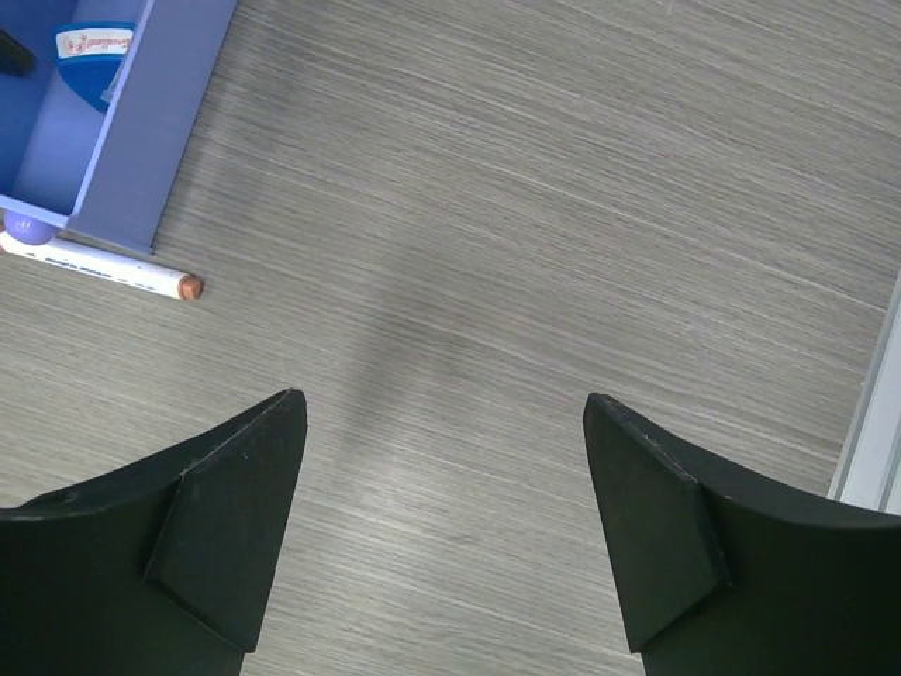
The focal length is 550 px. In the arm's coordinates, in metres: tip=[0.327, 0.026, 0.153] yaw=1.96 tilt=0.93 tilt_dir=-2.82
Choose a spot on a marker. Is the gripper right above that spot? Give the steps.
Marker: at (82, 259)
Where the gripper would land: (424, 386)
Error right in the picture ≈ -0.166 m
Error up in the picture ≈ 0.061 m
Picture right, in the arm's axes = (cos(yaw), sin(yaw)) = (cos(1.96), sin(1.96)) = (-0.379, 0.925)
Picture up, in the arm's axes = (-sin(yaw), cos(yaw)) = (-0.925, -0.379)
Move = error right × picture right + error up × picture up = -0.166 × (-0.379, 0.925) + 0.061 × (-0.925, -0.379) = (0.006, -0.177) m
New position = tip + move = (0.327, 0.026) + (0.006, -0.177) = (0.333, -0.151) m
Distance to move = √(0.006² + (-0.177)²) = 0.177 m
Lined up (within 0.02 m)? 0.177 ≥ 0.02, so no
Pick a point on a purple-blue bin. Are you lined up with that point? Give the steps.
Purple-blue bin: at (89, 172)
Where the gripper would land: (424, 386)
Error right in the picture ≈ -0.130 m
Error up in the picture ≈ 0.083 m
Picture right, in the arm's axes = (cos(yaw), sin(yaw)) = (cos(1.96), sin(1.96)) = (-0.379, 0.925)
Picture up, in the arm's axes = (-sin(yaw), cos(yaw)) = (-0.925, -0.379)
Move = error right × picture right + error up × picture up = -0.130 × (-0.379, 0.925) + 0.083 × (-0.925, -0.379) = (-0.028, -0.152) m
New position = tip + move = (0.327, 0.026) + (-0.028, -0.152) = (0.299, -0.126) m
Distance to move = √((-0.028)² + (-0.152)²) = 0.155 m
Lined up (within 0.02 m)? 0.155 ≥ 0.02, so no
